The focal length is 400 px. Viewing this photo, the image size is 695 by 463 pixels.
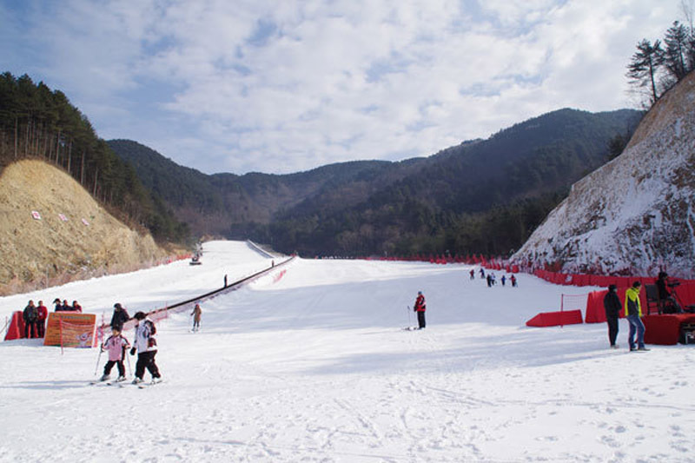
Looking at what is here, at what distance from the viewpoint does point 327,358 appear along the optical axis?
12.1 meters

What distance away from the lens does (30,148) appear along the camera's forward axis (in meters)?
43.2

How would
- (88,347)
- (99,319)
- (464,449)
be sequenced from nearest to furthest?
(464,449)
(88,347)
(99,319)

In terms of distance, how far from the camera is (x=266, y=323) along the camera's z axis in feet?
66.3

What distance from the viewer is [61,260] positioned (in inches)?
1398

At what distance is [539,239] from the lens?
4031 centimetres

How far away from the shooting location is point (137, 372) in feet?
30.7

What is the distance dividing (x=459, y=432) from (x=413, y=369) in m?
4.50

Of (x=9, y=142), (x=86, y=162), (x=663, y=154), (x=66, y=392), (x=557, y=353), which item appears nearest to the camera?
(x=66, y=392)

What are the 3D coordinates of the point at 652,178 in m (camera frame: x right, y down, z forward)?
(23.21, -4.03, 30.39)

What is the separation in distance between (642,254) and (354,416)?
95.1ft

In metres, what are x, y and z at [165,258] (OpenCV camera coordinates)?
(-30.25, 4.48, 66.44)

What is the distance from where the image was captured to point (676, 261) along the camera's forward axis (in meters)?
26.0

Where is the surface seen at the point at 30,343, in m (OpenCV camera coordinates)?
(-11.55, 4.09, 14.59)

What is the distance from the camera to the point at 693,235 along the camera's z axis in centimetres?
2583

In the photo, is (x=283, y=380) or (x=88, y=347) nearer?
(x=283, y=380)

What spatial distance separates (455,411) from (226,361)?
25.0ft

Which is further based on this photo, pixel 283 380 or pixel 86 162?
pixel 86 162

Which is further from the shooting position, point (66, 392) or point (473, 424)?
point (66, 392)

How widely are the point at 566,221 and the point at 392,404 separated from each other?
36256mm

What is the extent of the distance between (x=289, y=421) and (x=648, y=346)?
9.67m

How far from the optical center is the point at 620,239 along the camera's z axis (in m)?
29.0

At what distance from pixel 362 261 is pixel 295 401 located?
69.5 m
